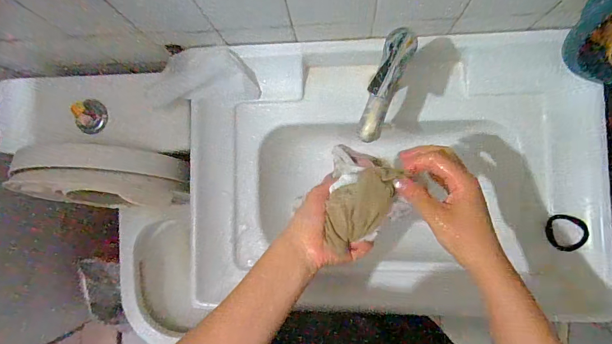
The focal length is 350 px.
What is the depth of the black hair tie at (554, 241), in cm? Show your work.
Opposite edges: (545, 232), (589, 232)
Actual size: about 6.3 cm
Apparent size = 589 - 545 = 44 px
Distance from the camera = focal length * actual size / apparent size = 350 * 6.3 / 44 = 50.1 cm
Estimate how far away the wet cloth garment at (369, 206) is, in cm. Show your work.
Opposite edges: (341, 144), (341, 254)
Actual size: about 11.4 cm
Apparent size = 254 - 144 = 110 px
Distance from the camera = focal length * actual size / apparent size = 350 * 11.4 / 110 = 36.3 cm
